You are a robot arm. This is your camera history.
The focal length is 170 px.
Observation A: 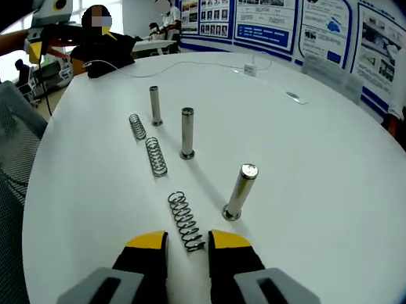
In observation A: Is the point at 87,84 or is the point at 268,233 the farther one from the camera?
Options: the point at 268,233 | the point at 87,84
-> the point at 87,84
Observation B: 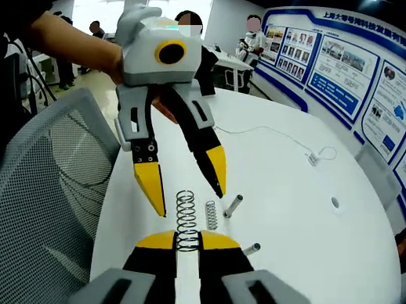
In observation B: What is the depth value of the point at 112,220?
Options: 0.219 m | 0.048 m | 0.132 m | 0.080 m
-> 0.219 m
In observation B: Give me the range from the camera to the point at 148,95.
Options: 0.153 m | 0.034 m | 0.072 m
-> 0.153 m
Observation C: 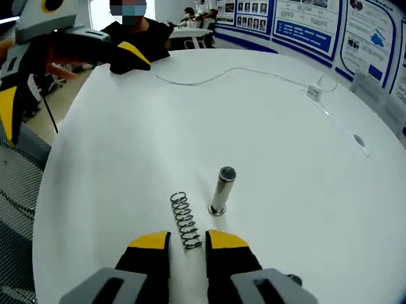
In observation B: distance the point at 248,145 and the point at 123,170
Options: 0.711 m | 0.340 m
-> 0.340 m
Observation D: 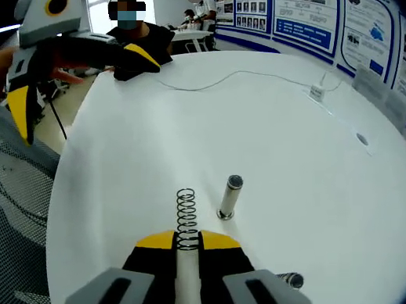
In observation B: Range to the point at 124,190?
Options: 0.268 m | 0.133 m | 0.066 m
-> 0.268 m
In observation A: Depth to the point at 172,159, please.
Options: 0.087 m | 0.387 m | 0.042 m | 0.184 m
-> 0.184 m
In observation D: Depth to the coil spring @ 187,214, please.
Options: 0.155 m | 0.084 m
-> 0.155 m
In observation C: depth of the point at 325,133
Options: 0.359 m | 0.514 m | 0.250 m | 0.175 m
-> 0.250 m
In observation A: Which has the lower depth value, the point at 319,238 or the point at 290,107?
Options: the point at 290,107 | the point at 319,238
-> the point at 319,238
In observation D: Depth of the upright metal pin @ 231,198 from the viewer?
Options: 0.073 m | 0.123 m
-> 0.123 m
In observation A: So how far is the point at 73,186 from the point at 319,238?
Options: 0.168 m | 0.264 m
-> 0.264 m
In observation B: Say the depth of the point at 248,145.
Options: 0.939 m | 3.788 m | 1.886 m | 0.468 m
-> 0.468 m
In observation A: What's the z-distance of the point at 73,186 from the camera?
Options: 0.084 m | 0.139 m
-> 0.139 m
